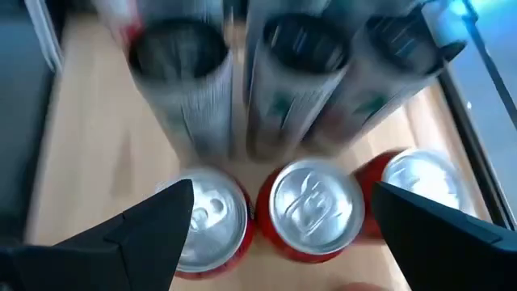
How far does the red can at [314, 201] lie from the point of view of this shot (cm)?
The camera is 15.3 cm from the red can at [314, 201].
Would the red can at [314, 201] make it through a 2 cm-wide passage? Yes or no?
no
